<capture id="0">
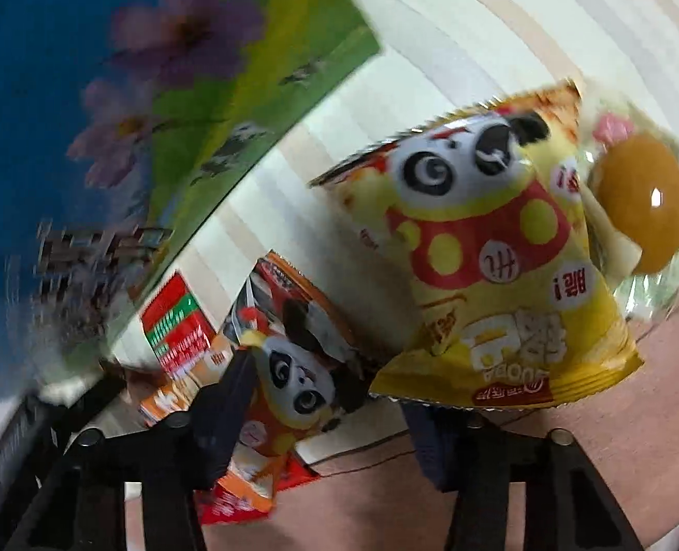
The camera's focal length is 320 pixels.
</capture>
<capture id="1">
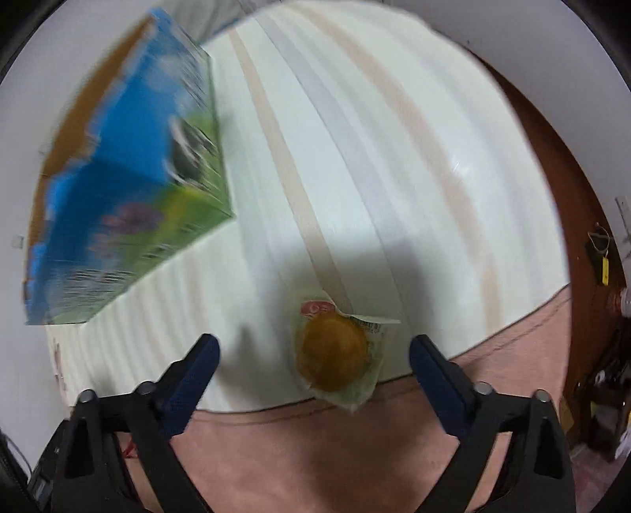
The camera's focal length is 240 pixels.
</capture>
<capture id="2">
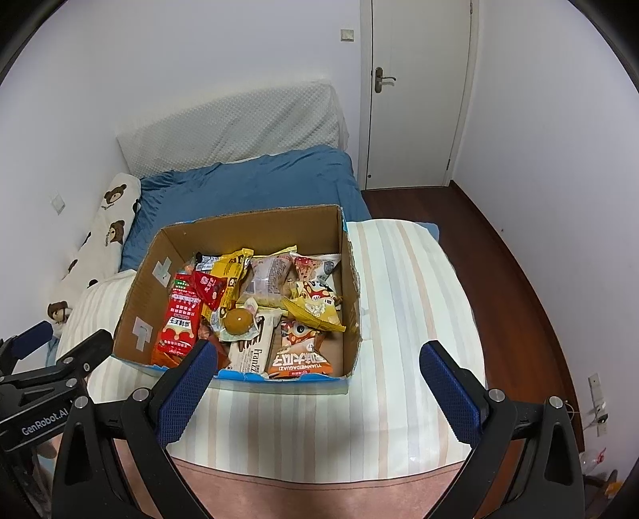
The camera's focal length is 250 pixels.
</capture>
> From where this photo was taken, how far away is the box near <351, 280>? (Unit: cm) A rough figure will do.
Around 31 centimeters
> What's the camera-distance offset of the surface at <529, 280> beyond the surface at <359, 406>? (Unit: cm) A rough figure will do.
Around 92 centimeters
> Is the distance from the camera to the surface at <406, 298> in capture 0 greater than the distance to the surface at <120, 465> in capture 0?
Yes
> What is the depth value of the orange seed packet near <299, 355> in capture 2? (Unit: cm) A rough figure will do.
Around 31 centimeters
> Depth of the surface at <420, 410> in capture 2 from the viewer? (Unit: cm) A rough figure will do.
Around 28 centimeters
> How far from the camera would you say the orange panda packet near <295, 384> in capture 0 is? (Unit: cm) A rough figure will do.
Around 12 centimeters
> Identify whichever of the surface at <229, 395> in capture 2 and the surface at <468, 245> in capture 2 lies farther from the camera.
The surface at <468, 245> in capture 2
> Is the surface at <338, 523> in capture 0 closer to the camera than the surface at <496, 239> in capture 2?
Yes
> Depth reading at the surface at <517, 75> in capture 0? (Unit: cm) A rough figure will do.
Around 8 centimeters
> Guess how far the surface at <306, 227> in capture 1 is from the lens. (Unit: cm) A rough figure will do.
Around 15 centimeters
